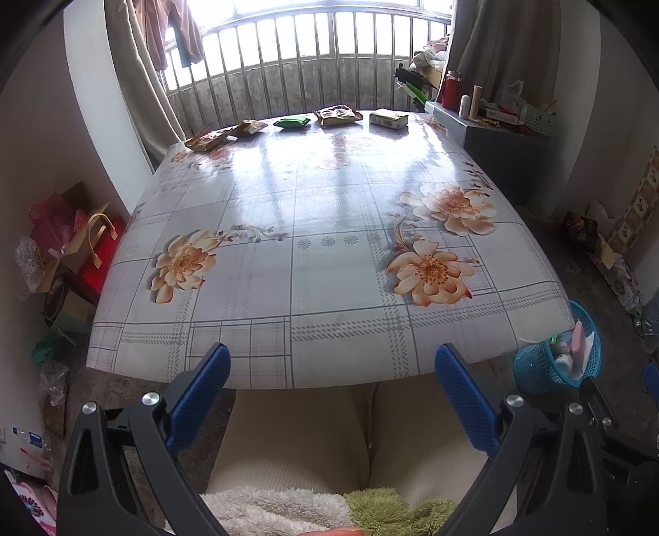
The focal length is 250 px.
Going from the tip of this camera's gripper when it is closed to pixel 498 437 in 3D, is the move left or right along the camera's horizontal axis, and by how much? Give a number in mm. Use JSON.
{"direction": "right", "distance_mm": 52}

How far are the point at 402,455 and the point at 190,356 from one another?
0.224 metres

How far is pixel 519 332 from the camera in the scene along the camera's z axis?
182 mm

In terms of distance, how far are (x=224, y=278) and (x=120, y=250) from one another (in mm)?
227

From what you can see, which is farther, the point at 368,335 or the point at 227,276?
the point at 227,276

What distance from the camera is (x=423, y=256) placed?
24.5cm

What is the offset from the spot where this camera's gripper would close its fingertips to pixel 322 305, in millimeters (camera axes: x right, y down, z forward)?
(-6, -12, 89)

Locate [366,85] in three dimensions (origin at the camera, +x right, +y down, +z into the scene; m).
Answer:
(0.303, -1.580, 1.625)

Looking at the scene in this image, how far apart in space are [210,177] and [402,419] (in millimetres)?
466

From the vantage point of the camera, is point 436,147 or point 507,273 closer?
point 507,273

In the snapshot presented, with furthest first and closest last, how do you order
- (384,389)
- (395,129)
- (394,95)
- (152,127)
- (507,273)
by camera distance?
1. (394,95)
2. (152,127)
3. (395,129)
4. (384,389)
5. (507,273)

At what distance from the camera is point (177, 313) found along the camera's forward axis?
0.731 feet

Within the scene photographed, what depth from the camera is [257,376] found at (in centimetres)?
18.4

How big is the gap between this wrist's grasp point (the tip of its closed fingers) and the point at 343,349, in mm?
68

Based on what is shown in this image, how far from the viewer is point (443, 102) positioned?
0.834 m

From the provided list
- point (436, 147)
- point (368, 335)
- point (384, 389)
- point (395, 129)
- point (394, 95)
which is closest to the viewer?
point (368, 335)

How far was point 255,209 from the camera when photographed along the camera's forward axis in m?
0.314

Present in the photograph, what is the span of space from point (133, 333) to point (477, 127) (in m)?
1.101

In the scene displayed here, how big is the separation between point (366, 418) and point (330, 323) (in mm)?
143

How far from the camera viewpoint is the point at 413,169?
35.2 cm

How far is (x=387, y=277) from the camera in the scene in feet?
0.763

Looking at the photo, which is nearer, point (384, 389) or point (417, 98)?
point (384, 389)

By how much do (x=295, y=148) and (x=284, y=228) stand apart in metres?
0.230

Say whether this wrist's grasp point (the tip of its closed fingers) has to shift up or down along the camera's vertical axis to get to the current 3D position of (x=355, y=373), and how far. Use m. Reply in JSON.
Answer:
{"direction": "down", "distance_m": 0.037}

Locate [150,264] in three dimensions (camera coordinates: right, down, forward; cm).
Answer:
(-23.3, -1.9, 27.0)

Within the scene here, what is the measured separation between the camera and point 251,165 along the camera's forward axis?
1.298ft

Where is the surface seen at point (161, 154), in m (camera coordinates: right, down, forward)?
(-0.854, -0.629, 0.966)
